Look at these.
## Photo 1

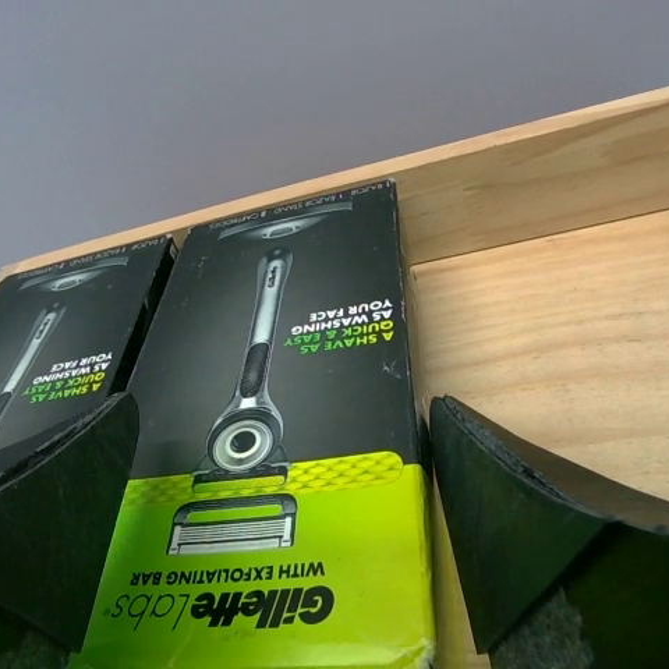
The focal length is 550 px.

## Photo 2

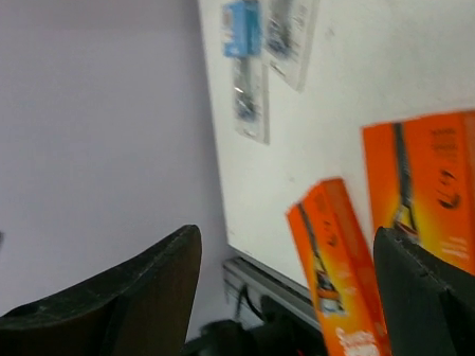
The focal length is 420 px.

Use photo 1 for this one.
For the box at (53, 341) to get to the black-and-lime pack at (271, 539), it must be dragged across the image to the right.
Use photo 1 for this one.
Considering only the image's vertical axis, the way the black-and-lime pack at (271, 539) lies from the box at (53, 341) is down.
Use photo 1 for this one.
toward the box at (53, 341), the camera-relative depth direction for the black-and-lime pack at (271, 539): farther
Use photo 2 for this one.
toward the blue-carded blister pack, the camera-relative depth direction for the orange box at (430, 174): farther
